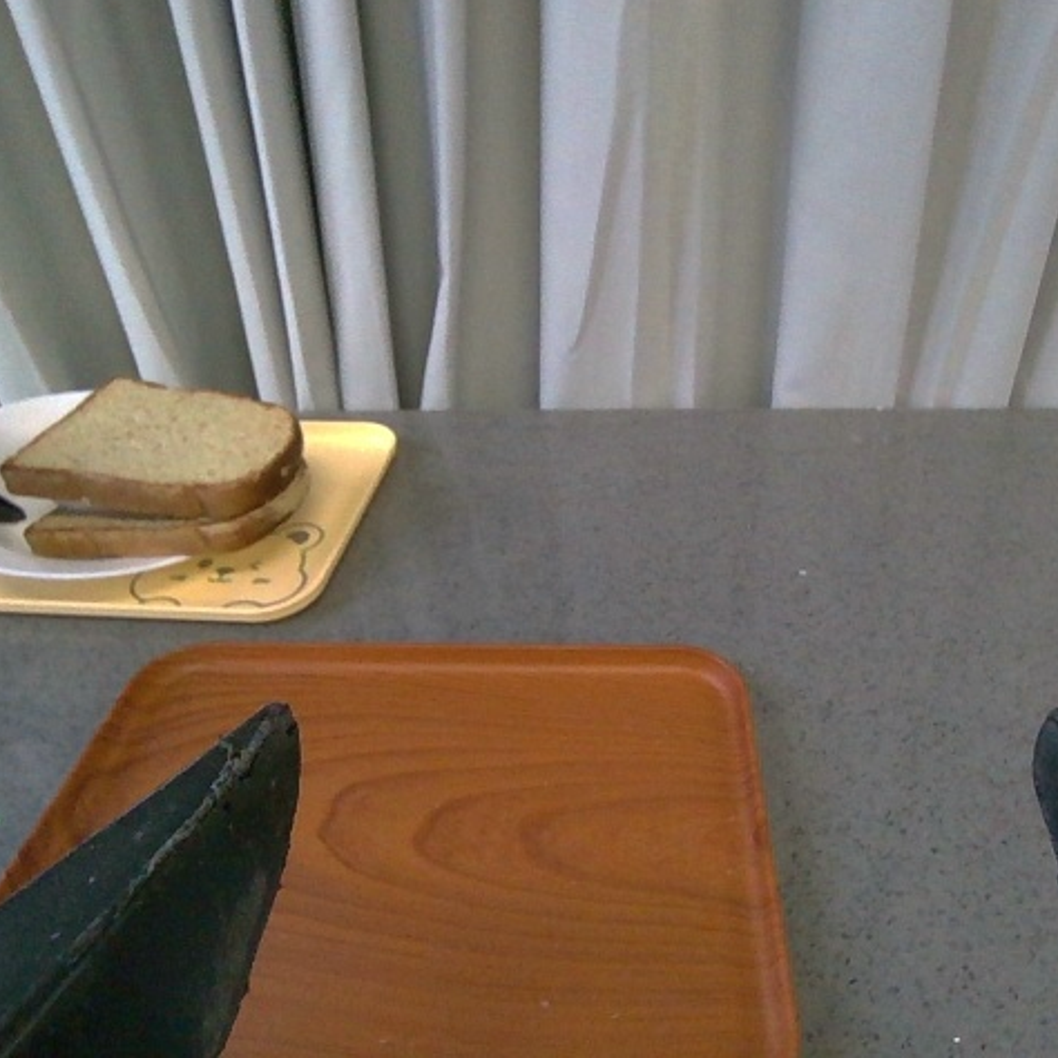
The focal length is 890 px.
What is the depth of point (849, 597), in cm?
51.0
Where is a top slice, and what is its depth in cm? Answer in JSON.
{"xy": [150, 449], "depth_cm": 52.3}
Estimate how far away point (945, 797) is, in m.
0.39
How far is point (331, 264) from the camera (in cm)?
65.5
